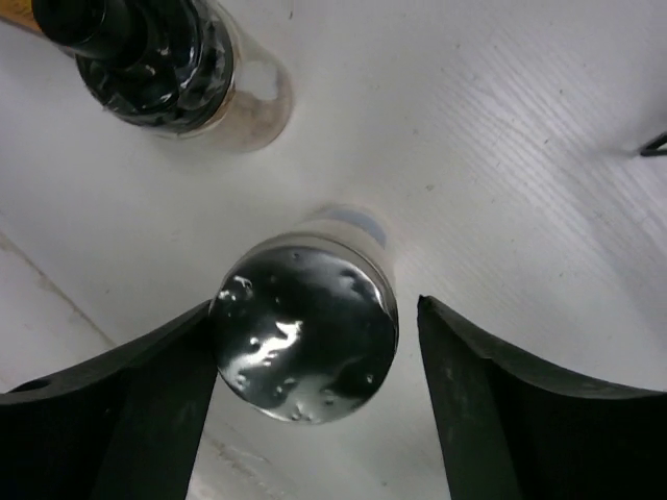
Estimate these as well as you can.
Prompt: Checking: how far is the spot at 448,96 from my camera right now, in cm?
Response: 24.0 centimetres

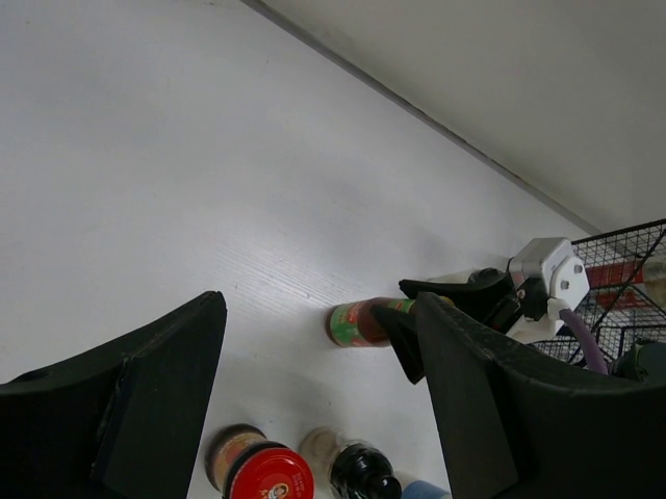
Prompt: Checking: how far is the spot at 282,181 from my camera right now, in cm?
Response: 50.7 centimetres

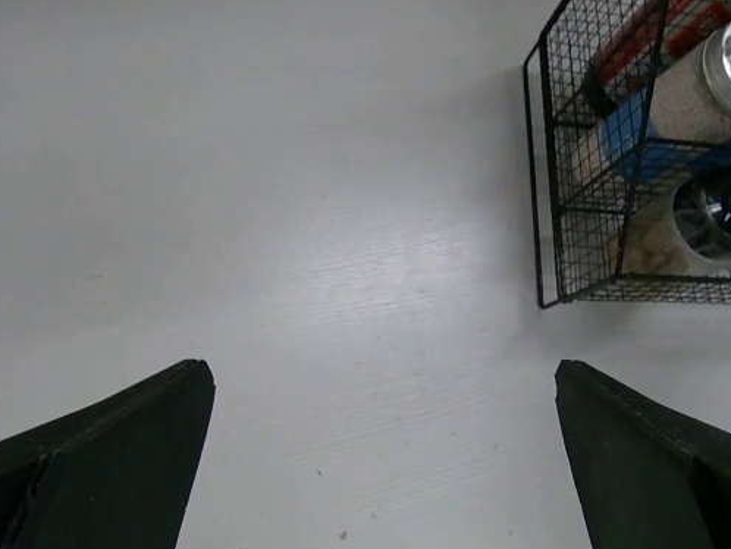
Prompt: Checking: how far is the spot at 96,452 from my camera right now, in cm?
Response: 9.6 centimetres

